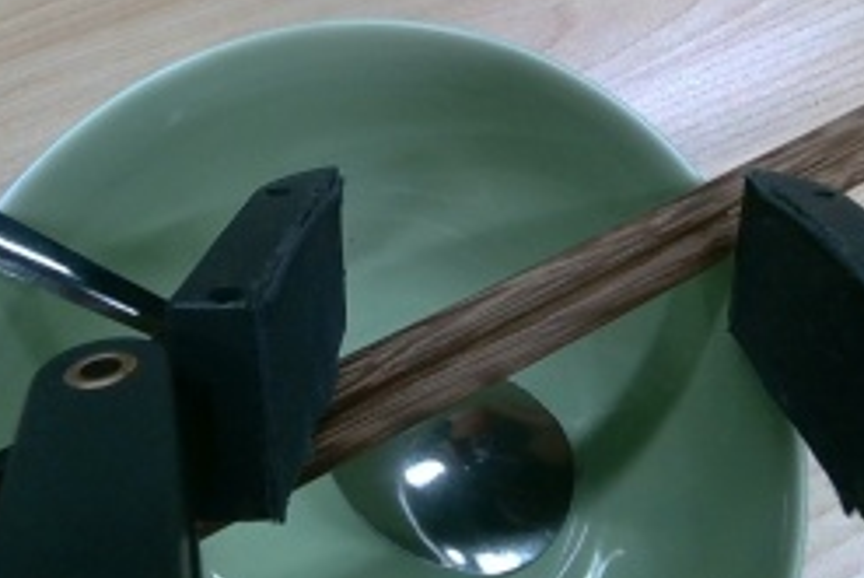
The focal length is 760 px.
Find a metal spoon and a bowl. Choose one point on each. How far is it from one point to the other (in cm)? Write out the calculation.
Metal spoon: at (484, 481), depth: about 13.1 cm
Bowl: at (459, 134), depth: about 13.6 cm
Offset across the image: about 6.0 cm
Depth offset = 13.6 - 13.1 = 0.5 cm
Total distance = sqrt(offset across the image^2 + depth offset^2) = sqrt(6.0^2 + 0.5^2) = 6.0 cm
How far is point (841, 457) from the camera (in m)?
0.075
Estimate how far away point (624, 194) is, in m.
0.124
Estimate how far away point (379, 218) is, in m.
0.153
